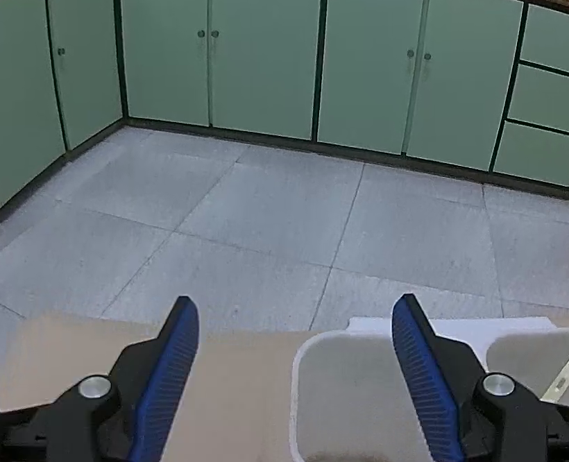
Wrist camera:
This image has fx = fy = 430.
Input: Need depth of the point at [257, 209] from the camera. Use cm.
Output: Roughly 141 centimetres.
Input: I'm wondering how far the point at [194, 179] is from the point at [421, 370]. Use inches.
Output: approx 60 inches
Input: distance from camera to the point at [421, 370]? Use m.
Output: It's 0.09 metres away.
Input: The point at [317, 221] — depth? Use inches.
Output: The point at [317, 221] sits about 54 inches away.
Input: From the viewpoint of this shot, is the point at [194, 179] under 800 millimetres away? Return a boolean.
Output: False
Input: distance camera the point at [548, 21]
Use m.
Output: 1.16 metres, roughly.
